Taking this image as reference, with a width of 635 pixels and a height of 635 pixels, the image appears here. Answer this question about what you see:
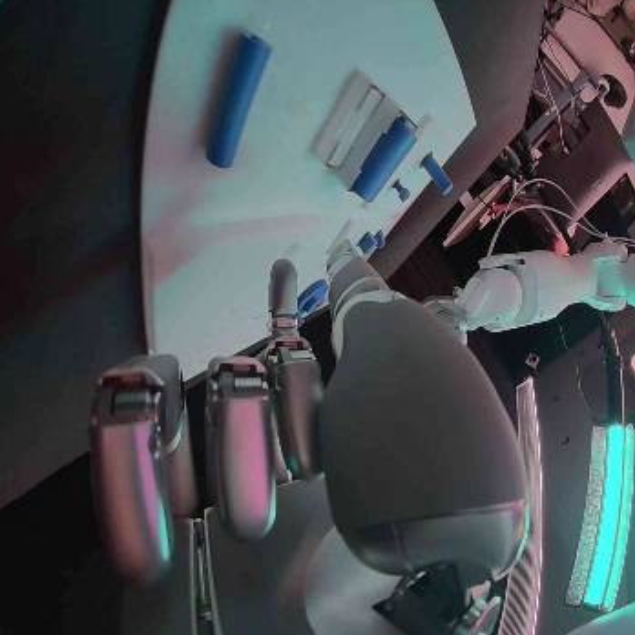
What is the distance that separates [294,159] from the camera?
0.493 ft

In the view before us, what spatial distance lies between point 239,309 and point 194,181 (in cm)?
16.0

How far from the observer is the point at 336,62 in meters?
0.108

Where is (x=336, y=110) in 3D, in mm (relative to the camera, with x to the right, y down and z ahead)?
(11, -106, 137)

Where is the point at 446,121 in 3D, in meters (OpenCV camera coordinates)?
(0.141, -0.178, 0.220)

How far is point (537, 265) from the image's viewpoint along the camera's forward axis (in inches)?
13.00

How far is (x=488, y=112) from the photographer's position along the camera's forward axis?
0.272m

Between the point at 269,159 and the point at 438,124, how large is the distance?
7.98 inches

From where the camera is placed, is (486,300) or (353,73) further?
(486,300)

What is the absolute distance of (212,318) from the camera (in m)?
0.235

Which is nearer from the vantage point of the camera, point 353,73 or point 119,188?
point 119,188

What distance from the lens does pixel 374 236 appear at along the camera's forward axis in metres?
0.348

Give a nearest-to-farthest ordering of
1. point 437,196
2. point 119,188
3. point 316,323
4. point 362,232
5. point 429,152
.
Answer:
1. point 119,188
2. point 429,152
3. point 362,232
4. point 437,196
5. point 316,323

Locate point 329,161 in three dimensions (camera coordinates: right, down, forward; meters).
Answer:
(0.007, -0.085, 0.155)

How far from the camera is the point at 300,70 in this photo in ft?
0.333

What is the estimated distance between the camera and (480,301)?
13.23 inches

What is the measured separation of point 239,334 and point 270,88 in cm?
25.7

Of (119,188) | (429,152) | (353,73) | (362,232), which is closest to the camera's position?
(119,188)

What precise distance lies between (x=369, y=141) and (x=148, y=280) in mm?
167

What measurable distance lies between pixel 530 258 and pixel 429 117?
31.6 centimetres

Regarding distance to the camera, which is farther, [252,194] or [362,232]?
[362,232]

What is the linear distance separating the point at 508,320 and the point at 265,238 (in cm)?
39.6

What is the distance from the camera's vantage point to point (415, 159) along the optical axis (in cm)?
24.0
